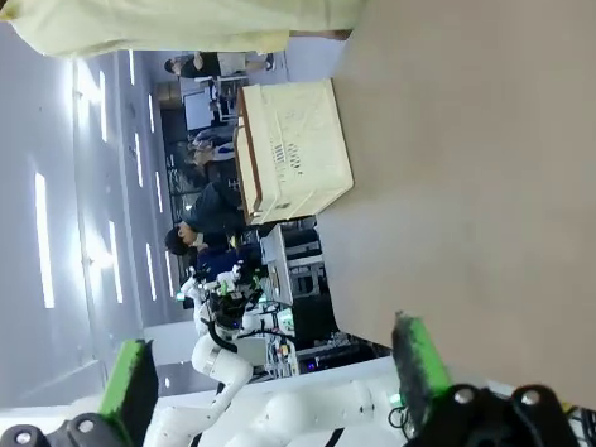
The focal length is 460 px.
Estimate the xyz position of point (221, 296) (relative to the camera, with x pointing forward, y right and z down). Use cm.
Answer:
(130.5, -22.2, 21.2)

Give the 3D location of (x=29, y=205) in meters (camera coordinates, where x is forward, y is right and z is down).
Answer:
(2.864, -1.913, -0.121)

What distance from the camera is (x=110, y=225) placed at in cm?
469.7

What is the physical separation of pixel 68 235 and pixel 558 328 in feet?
12.641

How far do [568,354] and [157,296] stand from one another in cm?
561.7

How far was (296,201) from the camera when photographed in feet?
3.261

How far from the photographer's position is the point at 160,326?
5.473 meters

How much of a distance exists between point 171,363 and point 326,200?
501.1 centimetres

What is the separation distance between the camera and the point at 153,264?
5459 millimetres

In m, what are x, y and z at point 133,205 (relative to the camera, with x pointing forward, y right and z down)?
(5.283, -1.998, -0.216)

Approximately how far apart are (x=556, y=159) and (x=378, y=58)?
421 mm

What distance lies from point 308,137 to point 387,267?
315 millimetres

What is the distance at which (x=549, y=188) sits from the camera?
0.386 meters

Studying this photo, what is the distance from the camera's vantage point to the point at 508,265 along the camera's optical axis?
47.1 centimetres

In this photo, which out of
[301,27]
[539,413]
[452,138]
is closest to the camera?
[539,413]

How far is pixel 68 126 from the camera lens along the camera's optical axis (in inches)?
153.38

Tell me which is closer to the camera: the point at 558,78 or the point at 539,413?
the point at 539,413

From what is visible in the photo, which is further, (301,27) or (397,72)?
(301,27)

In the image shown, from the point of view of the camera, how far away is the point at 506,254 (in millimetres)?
471

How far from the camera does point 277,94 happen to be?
943 mm

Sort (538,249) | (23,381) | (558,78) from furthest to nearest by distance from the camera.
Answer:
1. (23,381)
2. (538,249)
3. (558,78)

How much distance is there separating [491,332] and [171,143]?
554.5 cm

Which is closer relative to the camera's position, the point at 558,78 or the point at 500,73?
the point at 558,78
